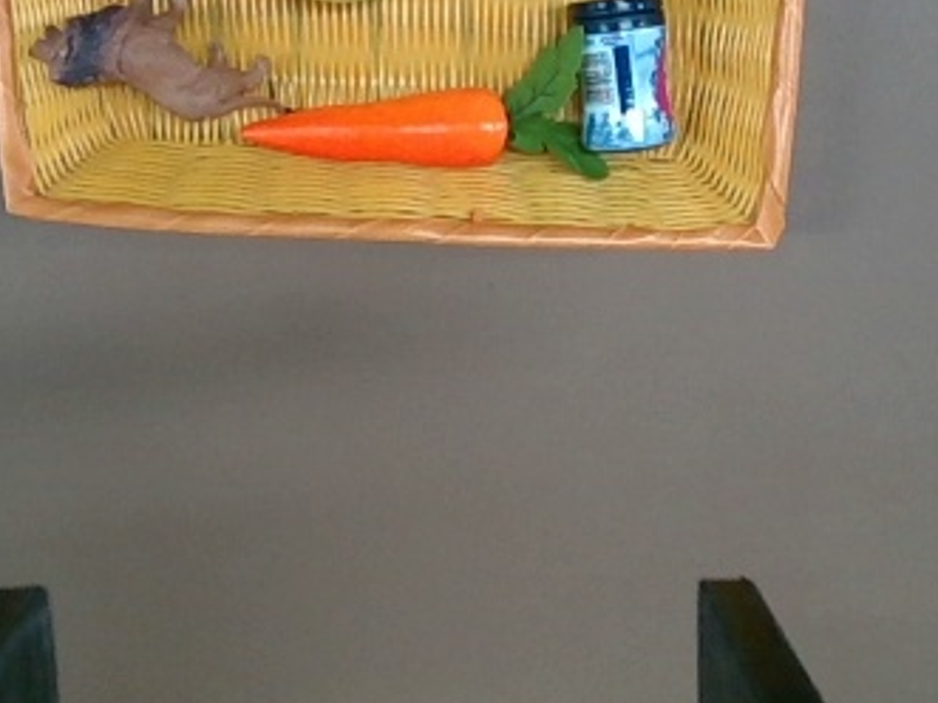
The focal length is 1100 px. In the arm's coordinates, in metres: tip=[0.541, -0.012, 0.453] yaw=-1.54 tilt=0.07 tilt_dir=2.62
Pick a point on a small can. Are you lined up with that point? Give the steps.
Small can: at (624, 80)
Spot straight below the gripper: (452, 171)
Gap right in the image ≈ 0.088 m
Gap up in the image ≈ 0.048 m
Image right, in the arm's axes = (cos(yaw), sin(yaw)) = (cos(-1.54), sin(-1.54)) = (0.031, -1.000)
Image up, in the arm's axes = (-sin(yaw), cos(yaw)) = (1.000, 0.031)
Move = gap right × image right + gap up × image up = 0.088 × (0.031, -1.000) + 0.048 × (1.000, 0.031) = (0.051, -0.087) m
Target = tip + move = (0.541, -0.012) + (0.051, -0.087) = (0.592, -0.099) m
Length of the move = √(0.051² + (-0.087)²) = 0.101 m
Lined up (within 0.02 m)? 0.101 ≥ 0.02, so no
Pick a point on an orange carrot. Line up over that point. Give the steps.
Orange carrot: at (454, 126)
Spot straight below the gripper: (452, 171)
Gap right in the image ≈ 0.002 m
Gap up in the image ≈ 0.025 m
Image right, in the arm's axes = (cos(yaw), sin(yaw)) = (cos(-1.54), sin(-1.54)) = (0.031, -1.000)
Image up, in the arm's axes = (-sin(yaw), cos(yaw)) = (1.000, 0.031)
Move = gap right × image right + gap up × image up = 0.002 × (0.031, -1.000) + 0.025 × (1.000, 0.031) = (0.025, -0.001) m
Target = tip + move = (0.541, -0.012) + (0.025, -0.001) = (0.566, -0.013) m
Length of the move = √(0.025² + (-0.001)²) = 0.025 m
Already lined up (within 0.02 m)? 0.025 ≥ 0.02, so no
